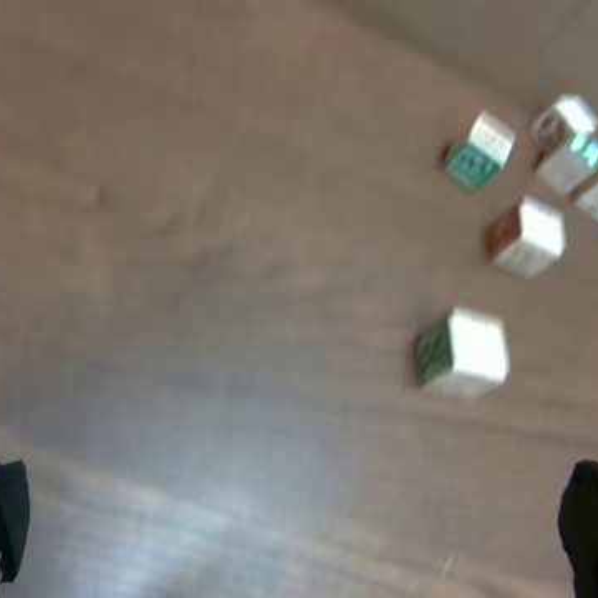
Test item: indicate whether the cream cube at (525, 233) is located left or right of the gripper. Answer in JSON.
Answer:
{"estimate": "right"}
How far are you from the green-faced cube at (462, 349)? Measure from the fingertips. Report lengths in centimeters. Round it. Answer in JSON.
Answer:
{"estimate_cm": 19}
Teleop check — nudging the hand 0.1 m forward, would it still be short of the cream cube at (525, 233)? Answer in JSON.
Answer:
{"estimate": true}
